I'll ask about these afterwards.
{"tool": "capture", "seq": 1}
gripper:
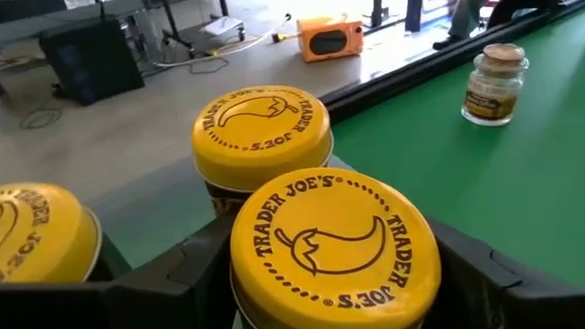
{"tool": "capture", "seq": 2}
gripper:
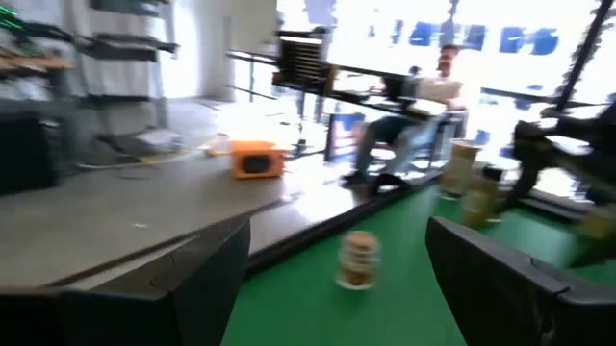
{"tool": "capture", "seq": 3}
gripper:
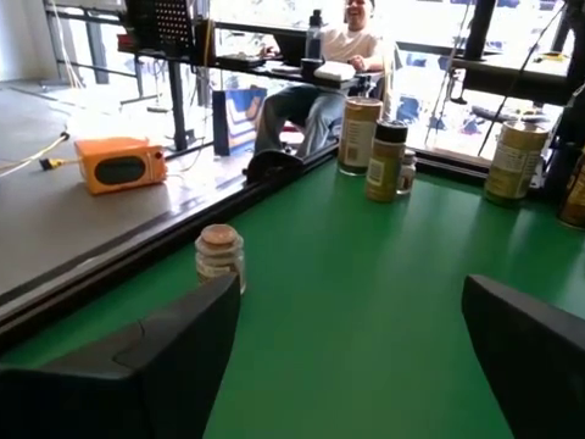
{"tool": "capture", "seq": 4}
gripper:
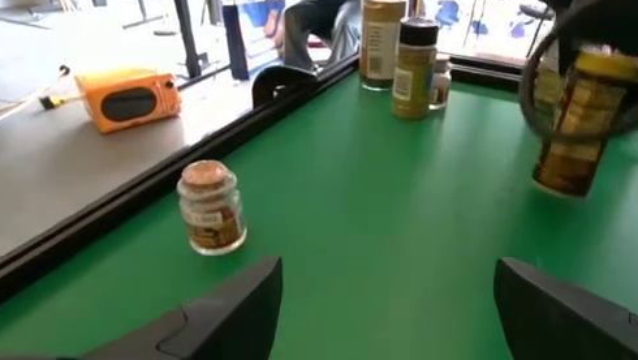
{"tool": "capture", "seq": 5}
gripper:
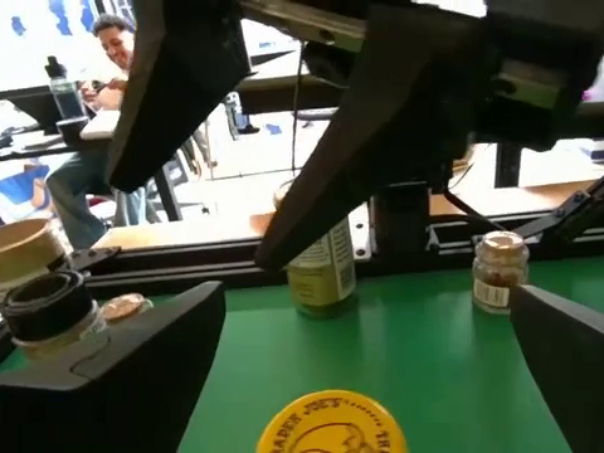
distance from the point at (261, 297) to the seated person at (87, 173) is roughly 7.0 feet
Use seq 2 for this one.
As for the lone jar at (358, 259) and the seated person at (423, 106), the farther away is the seated person.
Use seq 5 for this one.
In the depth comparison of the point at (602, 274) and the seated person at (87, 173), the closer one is the point at (602, 274).
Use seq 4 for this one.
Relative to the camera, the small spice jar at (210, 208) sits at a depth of 0.9 feet.
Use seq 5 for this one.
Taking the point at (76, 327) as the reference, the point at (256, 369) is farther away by 0.2 feet.
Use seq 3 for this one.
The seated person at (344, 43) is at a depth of 7.7 feet.
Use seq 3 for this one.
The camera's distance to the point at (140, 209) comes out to 7.2 feet.
